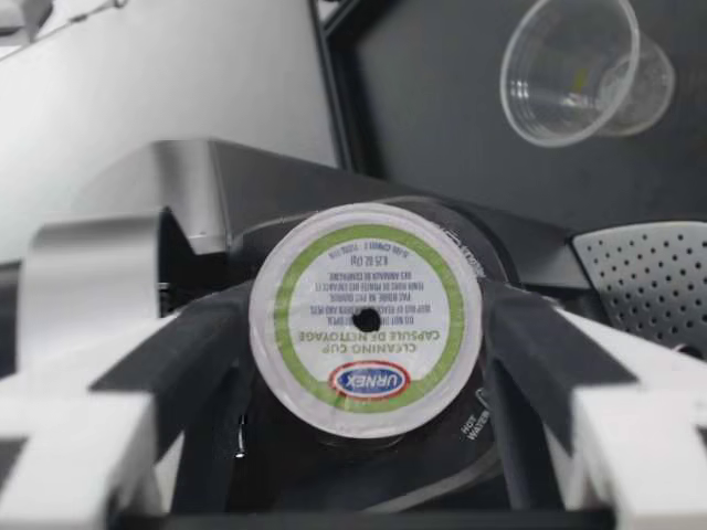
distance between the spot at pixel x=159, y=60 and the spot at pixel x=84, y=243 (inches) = 18.2
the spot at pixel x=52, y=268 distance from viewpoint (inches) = 6.8
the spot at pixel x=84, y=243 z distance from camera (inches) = 7.0
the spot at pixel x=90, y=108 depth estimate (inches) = 22.0
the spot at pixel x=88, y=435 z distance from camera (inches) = 2.5
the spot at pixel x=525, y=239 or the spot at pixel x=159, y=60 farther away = spot at pixel x=159, y=60
